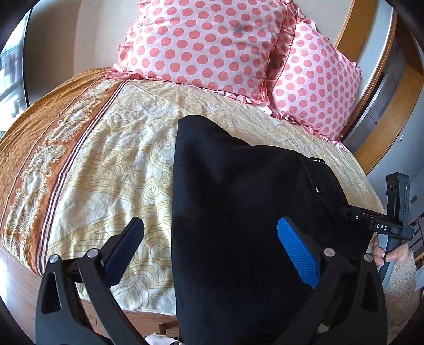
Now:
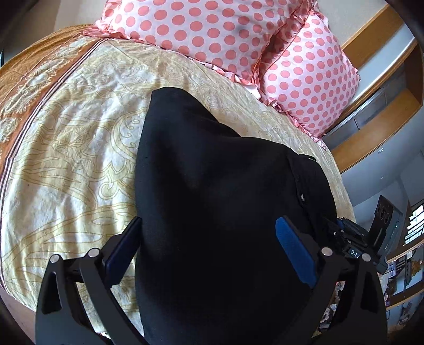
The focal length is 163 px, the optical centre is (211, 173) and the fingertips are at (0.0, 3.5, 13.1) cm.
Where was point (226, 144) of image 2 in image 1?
[241, 152]
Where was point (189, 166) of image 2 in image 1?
[215, 170]
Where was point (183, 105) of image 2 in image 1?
[204, 127]
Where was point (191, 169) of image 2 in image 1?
[216, 172]
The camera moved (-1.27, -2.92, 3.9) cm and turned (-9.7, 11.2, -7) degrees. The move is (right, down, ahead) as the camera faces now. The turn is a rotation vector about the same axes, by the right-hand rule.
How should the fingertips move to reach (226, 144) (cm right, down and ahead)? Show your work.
Same point in image 1: (241, 152)
Lens distortion: small
Corrected for the turn = (241, 152) rotated by (9.7, -11.2, 7) degrees = (213, 126)
Parallax in y = 126 - 144 = -18 px
Pixels from centre = 126 - 173 = -47 px
Depth = (focal length * move down - pixels from centre * move ahead) / parallax = (163 * (-2.92) - (-47) * 3.9) / (-18) = (-475.96 - (-183.3)) / (-18) = -292.66 / (-18) = 16.3 cm
Right of the camera = (x - centre x) * depth / focal length = (226 - 211) * 16.3 / 163 = 1.5 cm
Down from the camera = (y - centre y) * depth / focal length = (144 - 173) * 16.3 / 163 = -2.9 cm
From the fingertips = (right, down, depth) - fingertips = (1.5, -2.9, 16.3) - (0.0, 3.5, 13.1) = (1.5, -6.4, 3.2) cm
Between the fingers? no
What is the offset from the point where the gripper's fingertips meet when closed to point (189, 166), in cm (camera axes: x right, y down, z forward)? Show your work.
Same point in image 1: (215, 170)
Lens distortion: small
Corrected for the turn = (215, 170) rotated by (9.7, -11.2, 7) degrees = (185, 140)
Parallax in y = 140 - 166 = -26 px
Pixels from centre = 140 - 173 = -33 px
Depth = (focal length * move down - pixels from centre * move ahead) / parallax = (163 * (-2.92) - (-33) * 3.9) / (-26) = (-475.96 - (-128.7)) / (-26) = -347.26 / (-26) = 13.4 cm
Right of the camera = (x - centre x) * depth / focal length = (189 - 211) * 13.4 / 163 = -1.8 cm
Down from the camera = (y - centre y) * depth / focal length = (166 - 173) * 13.4 / 163 = -0.6 cm
From the fingertips = (right, down, depth) - fingertips = (-1.8, -0.6, 13.4) - (0.0, 3.5, 13.1) = (-1.8, -4.1, 0.3) cm
Between the fingers? no
